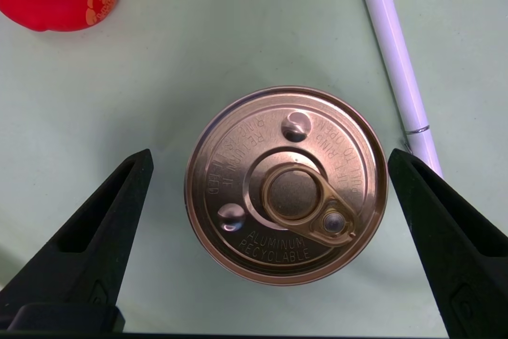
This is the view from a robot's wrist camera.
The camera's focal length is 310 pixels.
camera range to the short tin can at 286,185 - 10.3 cm
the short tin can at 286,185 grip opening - 7.1 cm
